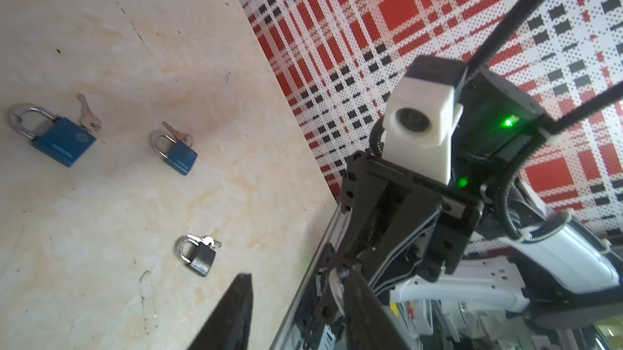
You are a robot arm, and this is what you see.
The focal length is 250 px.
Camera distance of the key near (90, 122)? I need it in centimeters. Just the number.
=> 28.4
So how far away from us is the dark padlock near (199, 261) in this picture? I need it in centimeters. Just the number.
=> 32.1
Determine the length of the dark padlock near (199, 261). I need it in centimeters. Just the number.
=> 4.7
